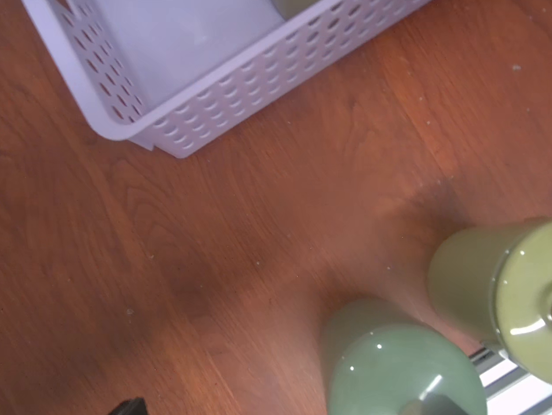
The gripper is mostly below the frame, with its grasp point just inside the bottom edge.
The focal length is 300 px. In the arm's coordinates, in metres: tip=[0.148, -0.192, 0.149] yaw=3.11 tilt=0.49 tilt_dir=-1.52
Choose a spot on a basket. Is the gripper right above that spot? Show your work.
Basket: at (174, 56)
Spot straight below the gripper: (294, 309)
Offset right in the picture ≈ -0.096 m
Offset up in the picture ≈ 0.190 m
Picture right, in the arm's axes = (cos(yaw), sin(yaw)) = (cos(3.11), sin(3.11)) = (-1.000, 0.032)
Picture up, in the arm's axes = (-sin(yaw), cos(yaw)) = (-0.032, -1.000)
Move = offset right × picture right + offset up × picture up = -0.096 × (-1.000, 0.032) + 0.190 × (-0.032, -1.000) = (0.090, -0.193) m
Goal = tip + move = (0.148, -0.192) + (0.090, -0.193) = (0.238, -0.385) m
Length of the move = √(0.090² + (-0.193)²) = 0.213 m
Lined up (within 0.02 m)? 0.213 ≥ 0.02, so no
